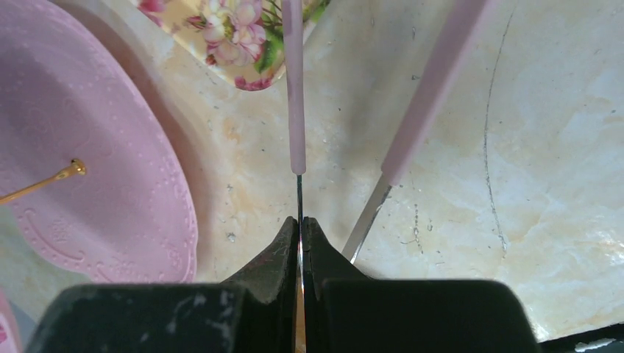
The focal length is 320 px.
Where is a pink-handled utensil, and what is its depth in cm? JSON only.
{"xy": [466, 15], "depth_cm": 11.9}
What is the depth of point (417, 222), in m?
0.168
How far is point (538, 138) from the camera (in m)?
0.129
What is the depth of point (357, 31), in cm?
13.5
